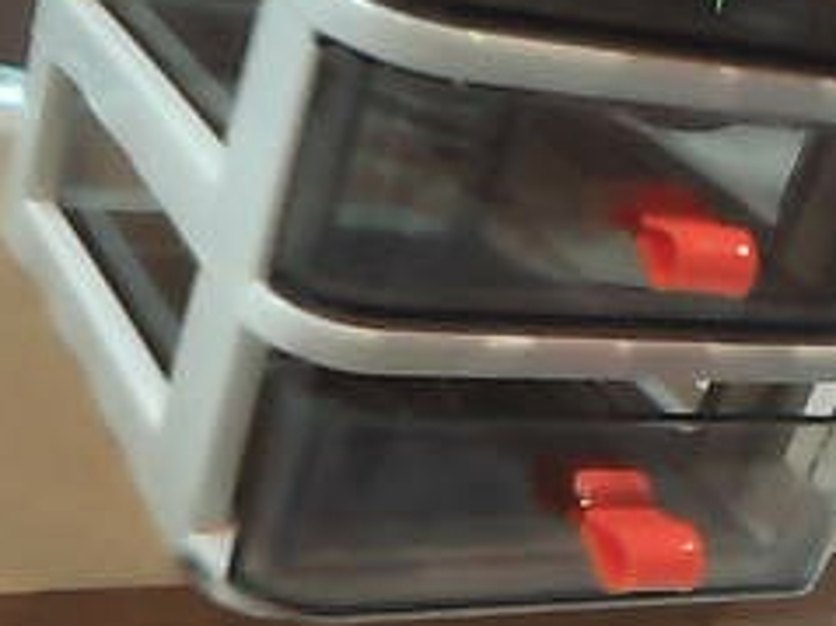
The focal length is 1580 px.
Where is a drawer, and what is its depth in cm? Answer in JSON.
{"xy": [390, 494], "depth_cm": 27.5}
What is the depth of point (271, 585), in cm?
27.6
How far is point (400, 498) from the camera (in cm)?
27.6
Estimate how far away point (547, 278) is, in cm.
27.5
